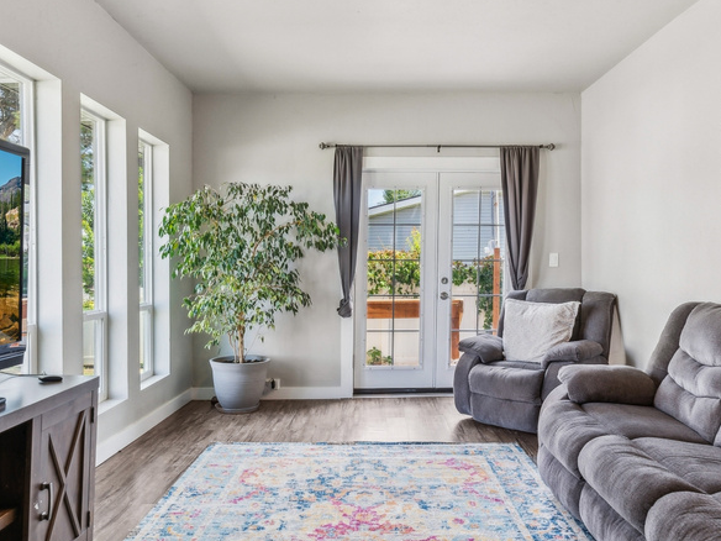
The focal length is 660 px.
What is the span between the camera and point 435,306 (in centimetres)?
574

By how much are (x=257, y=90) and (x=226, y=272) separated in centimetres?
161

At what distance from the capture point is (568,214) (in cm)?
549

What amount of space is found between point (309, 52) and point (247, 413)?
106 inches

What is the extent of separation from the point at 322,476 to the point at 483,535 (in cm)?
109

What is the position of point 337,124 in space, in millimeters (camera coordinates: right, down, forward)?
(-176, -1223, 5628)

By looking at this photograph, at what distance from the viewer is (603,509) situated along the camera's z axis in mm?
2407

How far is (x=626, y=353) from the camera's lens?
455cm

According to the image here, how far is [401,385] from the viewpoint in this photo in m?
5.79

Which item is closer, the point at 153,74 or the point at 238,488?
the point at 238,488

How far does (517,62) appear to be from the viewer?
4678 mm

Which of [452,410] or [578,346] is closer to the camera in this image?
[578,346]

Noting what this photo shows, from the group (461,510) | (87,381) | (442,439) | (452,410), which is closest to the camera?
(87,381)

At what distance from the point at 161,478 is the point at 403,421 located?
180 cm

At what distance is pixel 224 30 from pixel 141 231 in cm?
163

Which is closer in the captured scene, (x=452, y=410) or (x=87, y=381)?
(x=87, y=381)

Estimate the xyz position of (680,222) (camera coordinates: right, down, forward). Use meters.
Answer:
(1.88, -0.28, 3.71)

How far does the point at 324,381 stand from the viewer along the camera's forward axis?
18.6ft

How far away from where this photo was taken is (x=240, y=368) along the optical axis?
203 inches

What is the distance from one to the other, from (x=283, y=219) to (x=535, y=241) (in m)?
2.12

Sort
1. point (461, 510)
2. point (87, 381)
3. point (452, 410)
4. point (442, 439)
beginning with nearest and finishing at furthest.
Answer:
point (87, 381)
point (461, 510)
point (442, 439)
point (452, 410)

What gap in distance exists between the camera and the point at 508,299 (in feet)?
17.2

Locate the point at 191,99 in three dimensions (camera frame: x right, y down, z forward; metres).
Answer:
(-1.38, -1.42, 5.72)
